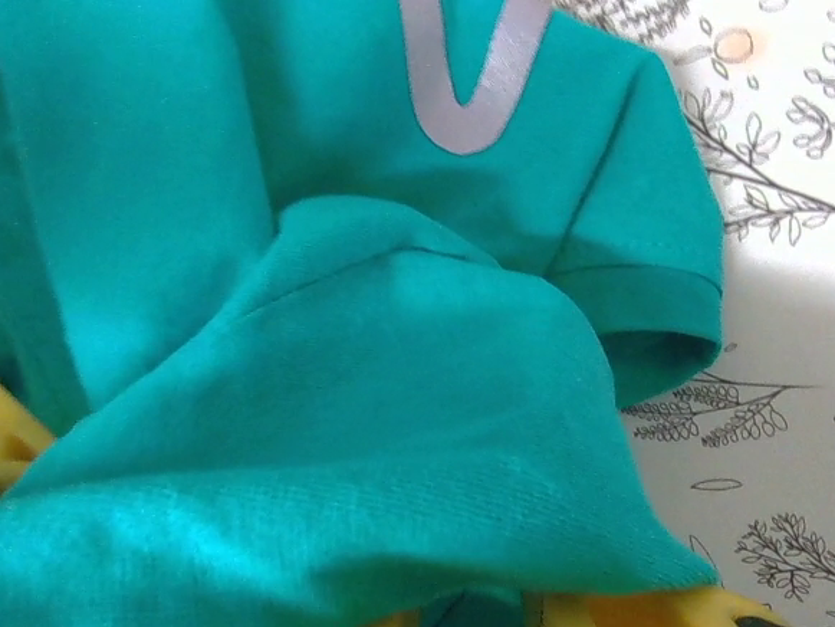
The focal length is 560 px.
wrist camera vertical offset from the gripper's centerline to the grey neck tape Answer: Up: 6.1 centimetres
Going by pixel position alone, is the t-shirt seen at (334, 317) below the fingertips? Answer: No
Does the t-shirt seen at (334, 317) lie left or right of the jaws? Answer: Left
